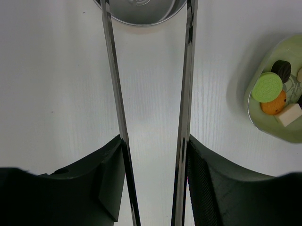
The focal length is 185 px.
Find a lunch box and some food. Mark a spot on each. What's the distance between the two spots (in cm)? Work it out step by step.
Lunch box: pixel (140, 8), depth ≈ 23.9 cm
Food: pixel (272, 92), depth ≈ 26.7 cm
Offset in the image plane ≈ 22.0 cm
Depth offset = 26.7 - 23.9 = 2.8 cm
Straight-line distance = √(offset in the image plane² + depth offset²) = √(22.0² + 2.8²) = 22.2 cm
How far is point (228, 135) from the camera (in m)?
0.30
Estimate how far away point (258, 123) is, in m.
0.29
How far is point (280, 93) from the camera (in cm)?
27.9
